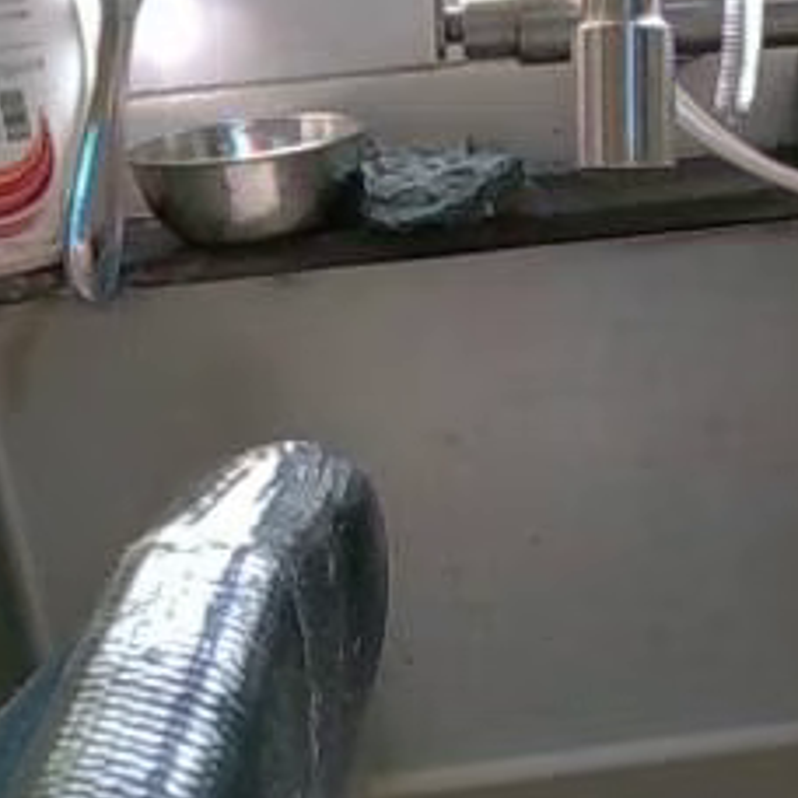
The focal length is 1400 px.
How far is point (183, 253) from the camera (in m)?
0.49
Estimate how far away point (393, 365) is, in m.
0.51
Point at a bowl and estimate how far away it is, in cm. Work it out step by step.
Location: (253, 176)
Edge pixels: (141, 192), (360, 168)
Size in pixels = sqrt((360 - 141)**2 + (192 - 168)**2) = 220 px
Physical size ~ 7.6 cm
Distance = focal length * physical size / size in pixels = 1400 * 7.6 / 220 = 48.4 cm
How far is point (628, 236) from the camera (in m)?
0.49
